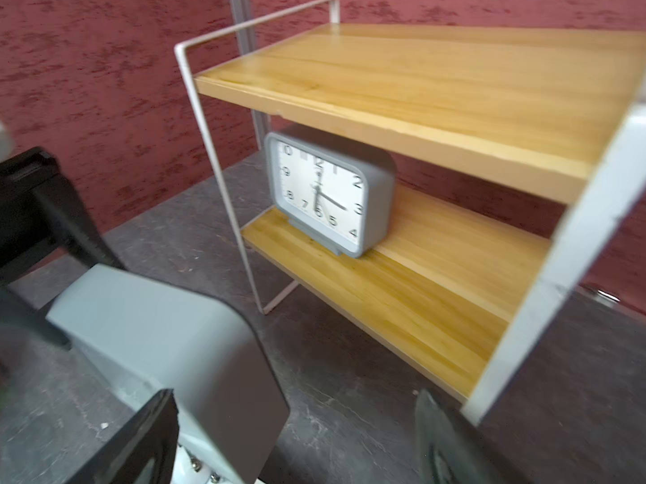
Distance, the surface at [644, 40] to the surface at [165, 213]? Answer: The surface at [644, 40] and the surface at [165, 213] sit about 29.3 inches from each other.
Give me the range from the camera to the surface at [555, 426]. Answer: Seen from the camera, the surface at [555, 426] lies at a depth of 14.5 inches.
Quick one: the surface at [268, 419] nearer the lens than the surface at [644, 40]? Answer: yes
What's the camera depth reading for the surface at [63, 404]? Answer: From the lens, the surface at [63, 404] is about 15.2 inches away.
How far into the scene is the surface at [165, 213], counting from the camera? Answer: The range from the camera to the surface at [165, 213] is 26.7 inches.
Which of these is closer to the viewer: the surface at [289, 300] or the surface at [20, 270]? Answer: Looking at the surface at [289, 300] and the surface at [20, 270], what sits nearer the lens is the surface at [20, 270].
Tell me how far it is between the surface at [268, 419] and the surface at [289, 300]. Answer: distance from the surface at [268, 419] to the surface at [289, 300] is roughly 13.6 inches
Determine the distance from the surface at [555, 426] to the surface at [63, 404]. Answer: As the crow flies, the surface at [555, 426] to the surface at [63, 404] is 24.3 inches.
